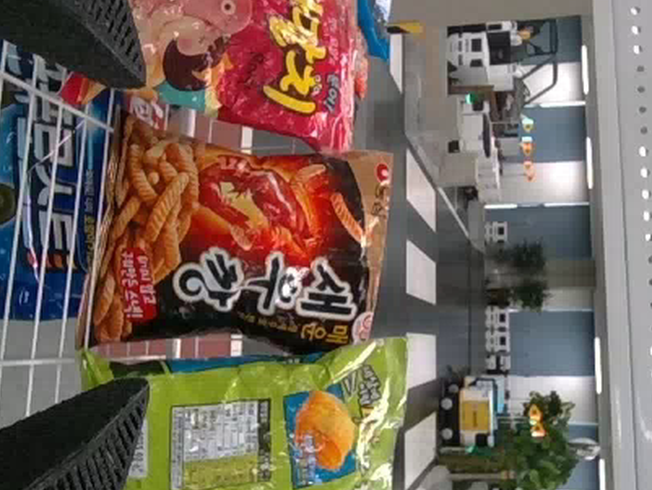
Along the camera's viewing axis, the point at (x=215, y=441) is 42.0 cm out.
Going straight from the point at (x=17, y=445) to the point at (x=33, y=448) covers 0.4 cm.
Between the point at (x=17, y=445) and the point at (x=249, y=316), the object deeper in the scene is the point at (x=249, y=316).
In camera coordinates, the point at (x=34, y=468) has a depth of 12.3 cm.
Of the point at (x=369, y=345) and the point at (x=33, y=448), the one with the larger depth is the point at (x=369, y=345).
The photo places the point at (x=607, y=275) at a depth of 43.5 cm.
